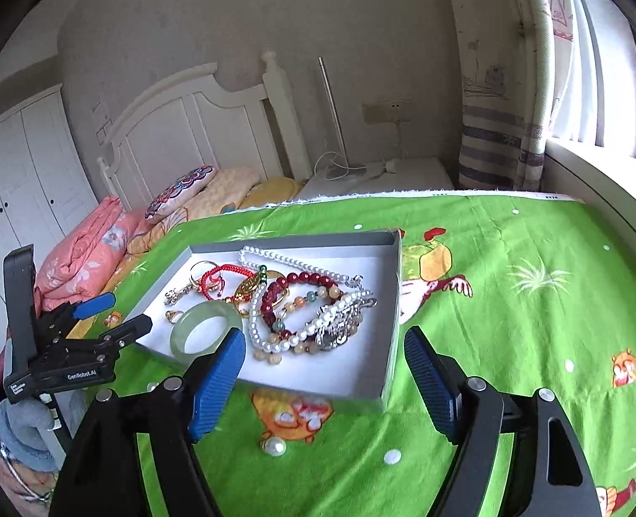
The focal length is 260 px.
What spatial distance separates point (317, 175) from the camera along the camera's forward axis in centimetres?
100.2

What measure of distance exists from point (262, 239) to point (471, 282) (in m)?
0.231

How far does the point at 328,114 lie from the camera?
0.914 meters

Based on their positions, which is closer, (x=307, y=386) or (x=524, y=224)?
(x=307, y=386)

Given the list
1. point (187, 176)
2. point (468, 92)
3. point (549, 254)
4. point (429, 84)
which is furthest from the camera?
point (187, 176)

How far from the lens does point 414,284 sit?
0.740 ft

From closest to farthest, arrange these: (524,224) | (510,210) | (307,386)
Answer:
(307,386), (524,224), (510,210)

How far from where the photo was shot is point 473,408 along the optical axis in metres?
0.058

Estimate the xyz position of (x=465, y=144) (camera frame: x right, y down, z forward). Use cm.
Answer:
(41.6, -32.9, 60.4)

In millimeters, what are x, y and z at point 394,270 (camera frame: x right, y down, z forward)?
(67, 10, 221)

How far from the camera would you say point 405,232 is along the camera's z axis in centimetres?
29.4

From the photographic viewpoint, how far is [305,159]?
3.347ft

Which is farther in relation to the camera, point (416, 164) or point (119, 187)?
point (119, 187)

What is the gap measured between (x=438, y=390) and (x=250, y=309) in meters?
0.190

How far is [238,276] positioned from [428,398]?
260 mm

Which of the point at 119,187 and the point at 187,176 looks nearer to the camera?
the point at 187,176

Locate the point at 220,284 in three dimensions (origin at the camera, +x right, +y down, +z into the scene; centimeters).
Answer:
(-11.6, 3.0, 29.4)

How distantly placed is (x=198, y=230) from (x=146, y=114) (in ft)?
3.735

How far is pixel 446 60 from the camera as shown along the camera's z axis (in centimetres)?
65.0

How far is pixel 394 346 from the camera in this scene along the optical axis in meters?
0.149

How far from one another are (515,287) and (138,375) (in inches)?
15.16

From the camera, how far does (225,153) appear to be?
3.558 ft

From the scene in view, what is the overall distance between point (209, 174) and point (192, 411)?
110.1 centimetres
